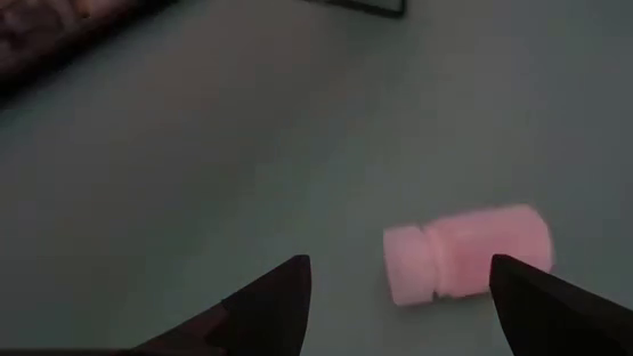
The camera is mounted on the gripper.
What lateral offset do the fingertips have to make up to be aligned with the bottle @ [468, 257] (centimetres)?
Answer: Measured left/right from the fingertips, the bottle @ [468, 257] sits 2.9 cm right.
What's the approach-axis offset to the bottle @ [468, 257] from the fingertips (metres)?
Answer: In the gripper's forward direction, the gap from the tips to the bottle @ [468, 257] measures 0.032 m.
